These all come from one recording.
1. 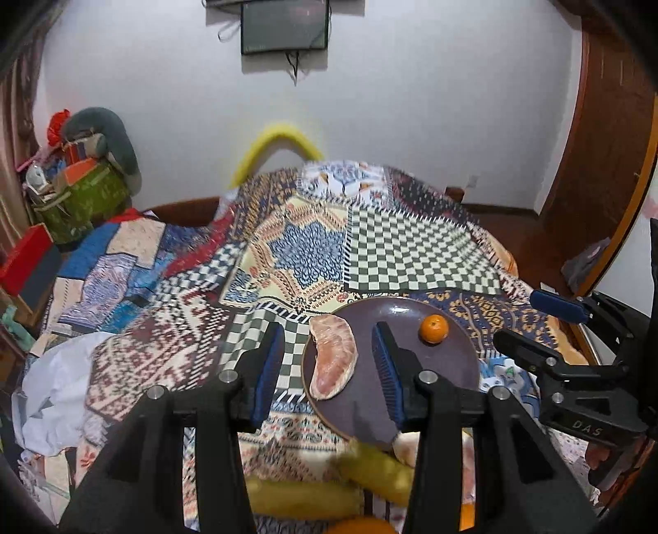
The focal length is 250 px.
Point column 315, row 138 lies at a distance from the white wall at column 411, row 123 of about 53.8cm.
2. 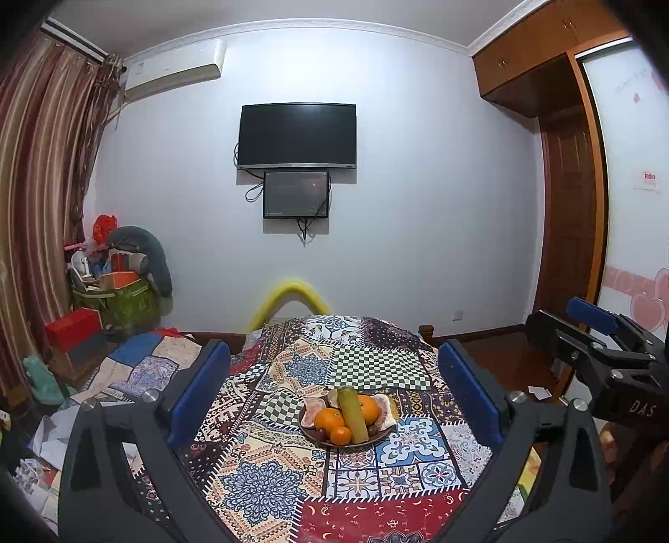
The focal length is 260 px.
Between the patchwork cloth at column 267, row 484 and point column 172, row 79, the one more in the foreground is the patchwork cloth at column 267, row 484.
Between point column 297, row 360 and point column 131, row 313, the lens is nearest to point column 297, row 360.
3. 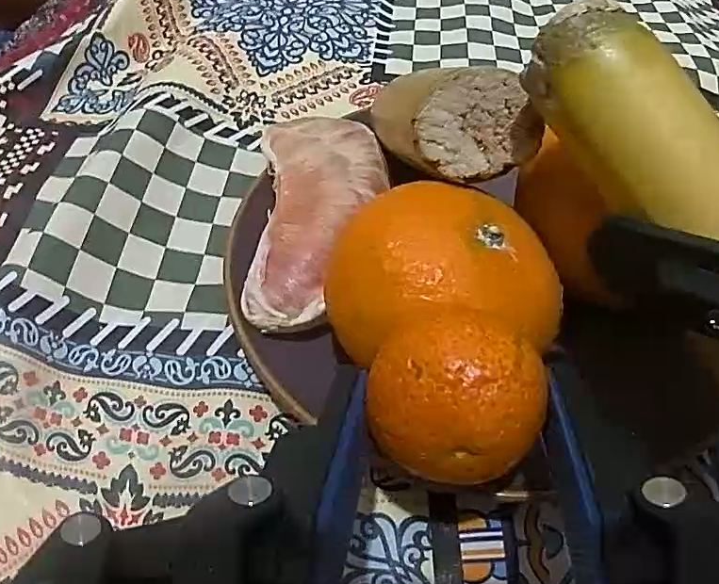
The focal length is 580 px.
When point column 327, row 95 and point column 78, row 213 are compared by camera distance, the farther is point column 327, row 95.
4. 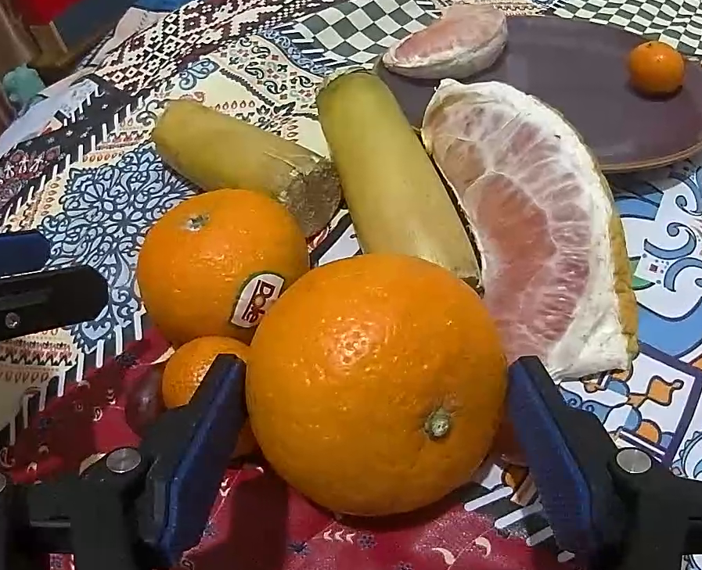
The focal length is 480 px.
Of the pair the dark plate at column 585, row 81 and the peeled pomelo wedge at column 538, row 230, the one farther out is the dark plate.
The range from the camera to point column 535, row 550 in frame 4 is 10.7cm.
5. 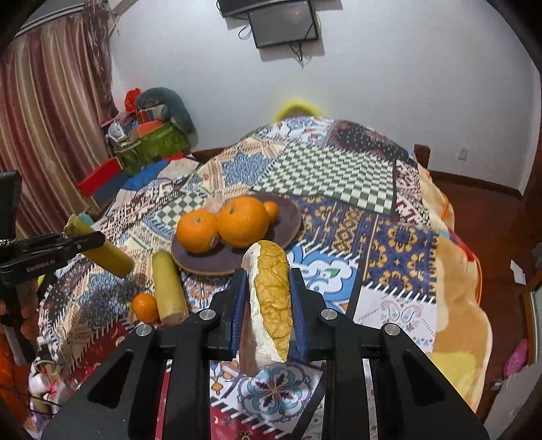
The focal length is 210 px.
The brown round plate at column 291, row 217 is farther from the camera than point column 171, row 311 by 10.7cm.
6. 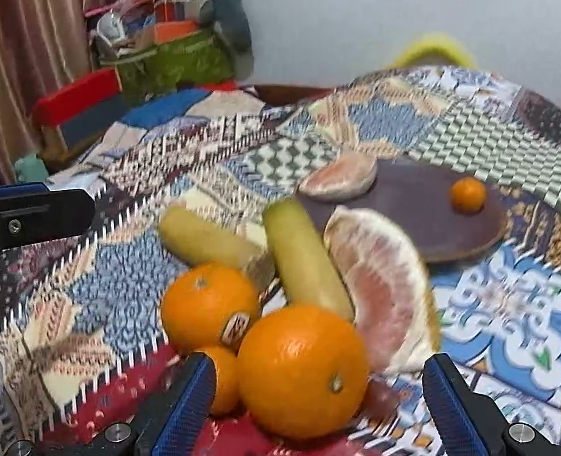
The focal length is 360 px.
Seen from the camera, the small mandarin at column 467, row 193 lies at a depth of 29.7cm.
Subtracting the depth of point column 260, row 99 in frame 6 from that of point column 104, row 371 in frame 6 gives -85.6cm.
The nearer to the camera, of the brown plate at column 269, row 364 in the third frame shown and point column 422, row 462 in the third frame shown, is point column 422, row 462 in the third frame shown.
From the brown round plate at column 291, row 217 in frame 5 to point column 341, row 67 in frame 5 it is 121.5cm.
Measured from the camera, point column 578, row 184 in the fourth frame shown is 13.8cm away.
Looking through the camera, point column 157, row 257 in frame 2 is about 139.0cm away.
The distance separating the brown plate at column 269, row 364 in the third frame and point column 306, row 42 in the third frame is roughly 19.9cm.
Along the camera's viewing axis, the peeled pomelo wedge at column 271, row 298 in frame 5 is 10.0cm out.
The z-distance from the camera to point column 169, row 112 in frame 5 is 137.4cm.
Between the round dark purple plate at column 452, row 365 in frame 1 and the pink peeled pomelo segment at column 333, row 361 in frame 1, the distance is 13.6cm.
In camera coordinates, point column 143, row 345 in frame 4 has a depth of 17.5cm.
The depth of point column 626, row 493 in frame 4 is 6.7cm.
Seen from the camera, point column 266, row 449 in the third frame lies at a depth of 15.7cm.
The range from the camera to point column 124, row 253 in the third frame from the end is 20.2cm.
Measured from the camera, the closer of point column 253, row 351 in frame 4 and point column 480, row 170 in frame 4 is point column 253, row 351 in frame 4.
